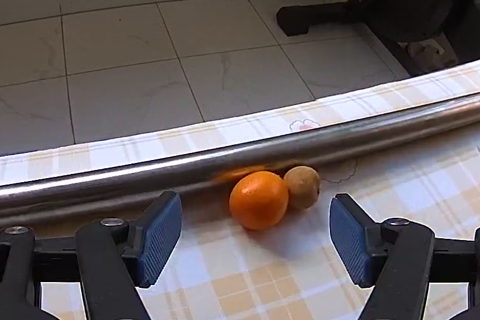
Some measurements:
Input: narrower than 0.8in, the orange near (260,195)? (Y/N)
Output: N
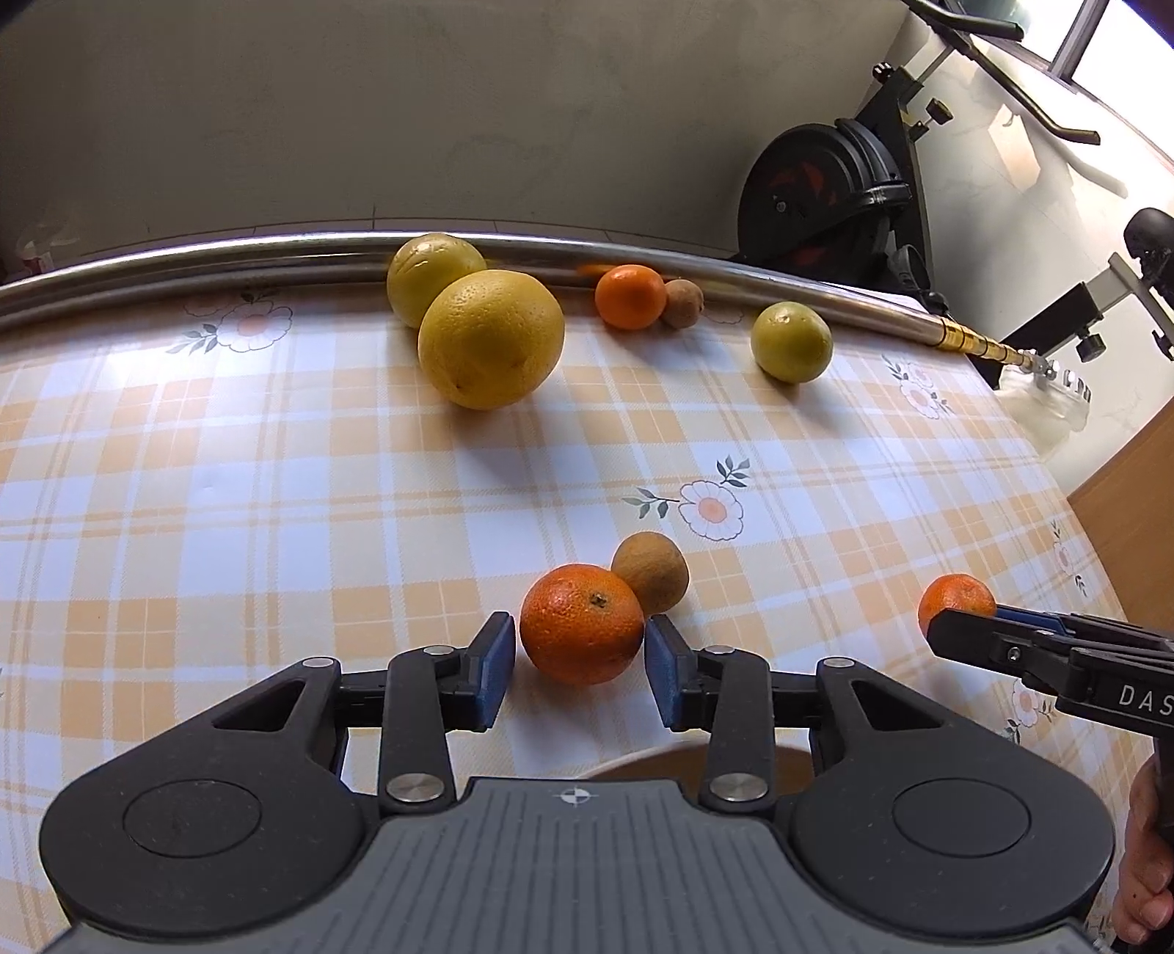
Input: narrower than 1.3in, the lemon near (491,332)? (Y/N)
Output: N
